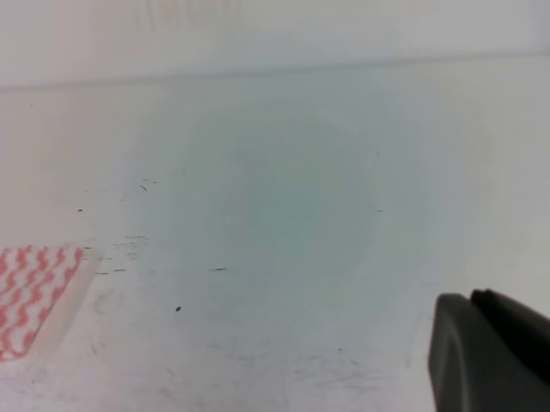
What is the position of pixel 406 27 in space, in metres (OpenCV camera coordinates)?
(0.174, -0.240, 0.650)

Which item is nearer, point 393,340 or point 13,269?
point 393,340

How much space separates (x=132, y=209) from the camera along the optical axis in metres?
0.44

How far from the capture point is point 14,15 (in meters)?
0.65

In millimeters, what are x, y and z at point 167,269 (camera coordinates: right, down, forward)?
(-70, 35, 372)

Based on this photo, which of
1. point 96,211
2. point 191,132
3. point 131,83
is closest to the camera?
point 96,211

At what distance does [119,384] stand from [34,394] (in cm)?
4.7

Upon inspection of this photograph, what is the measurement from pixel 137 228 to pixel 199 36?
0.35 metres

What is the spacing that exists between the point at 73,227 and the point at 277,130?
0.23 meters

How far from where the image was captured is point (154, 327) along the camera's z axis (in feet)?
1.07

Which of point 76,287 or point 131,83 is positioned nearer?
point 76,287

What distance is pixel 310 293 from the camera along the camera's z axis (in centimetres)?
34.0

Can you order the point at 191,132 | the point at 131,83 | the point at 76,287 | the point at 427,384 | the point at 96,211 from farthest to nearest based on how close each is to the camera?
1. the point at 131,83
2. the point at 191,132
3. the point at 96,211
4. the point at 76,287
5. the point at 427,384

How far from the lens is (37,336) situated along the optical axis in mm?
328

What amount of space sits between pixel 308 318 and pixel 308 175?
174 millimetres

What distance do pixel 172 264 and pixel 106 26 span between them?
0.42 meters

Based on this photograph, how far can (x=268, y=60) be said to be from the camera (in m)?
0.68

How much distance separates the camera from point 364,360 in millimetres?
293

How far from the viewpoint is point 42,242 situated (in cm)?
41.2

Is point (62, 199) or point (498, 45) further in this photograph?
point (498, 45)

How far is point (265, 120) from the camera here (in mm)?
568

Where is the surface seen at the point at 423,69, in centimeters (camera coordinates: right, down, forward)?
(19.5, -18.7, 65.0)

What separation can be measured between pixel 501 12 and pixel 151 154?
0.45 m
